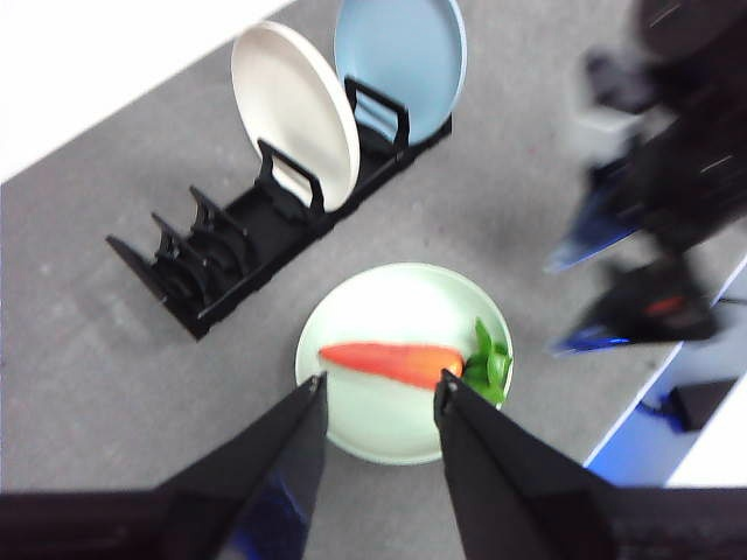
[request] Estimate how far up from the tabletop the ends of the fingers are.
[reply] approx. 355 mm
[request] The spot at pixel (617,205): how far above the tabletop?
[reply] approx. 215 mm
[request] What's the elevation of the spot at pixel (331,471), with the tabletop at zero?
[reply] approx. 0 mm
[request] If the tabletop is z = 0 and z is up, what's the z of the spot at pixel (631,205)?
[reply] approx. 224 mm
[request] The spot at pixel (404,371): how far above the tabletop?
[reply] approx. 22 mm
